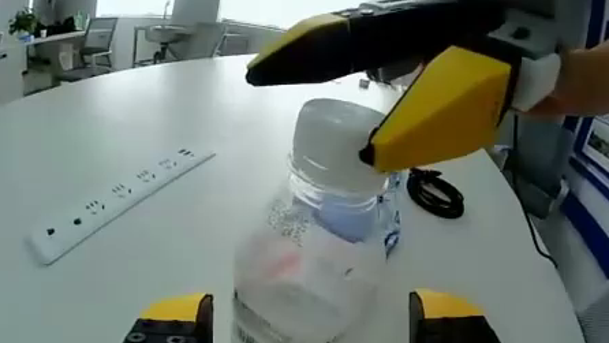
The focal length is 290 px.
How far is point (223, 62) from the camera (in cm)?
115.4
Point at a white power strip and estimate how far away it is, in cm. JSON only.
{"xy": [156, 175], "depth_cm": 32.6}
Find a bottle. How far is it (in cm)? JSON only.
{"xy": [310, 264], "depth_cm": 8.7}
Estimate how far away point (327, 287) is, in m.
0.090
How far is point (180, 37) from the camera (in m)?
2.384
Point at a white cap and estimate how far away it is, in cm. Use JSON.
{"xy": [335, 127], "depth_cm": 7.2}
